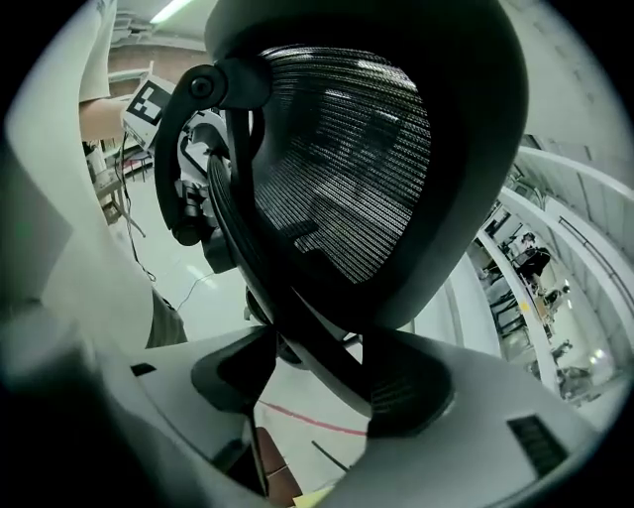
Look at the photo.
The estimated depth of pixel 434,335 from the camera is 1.110 metres.
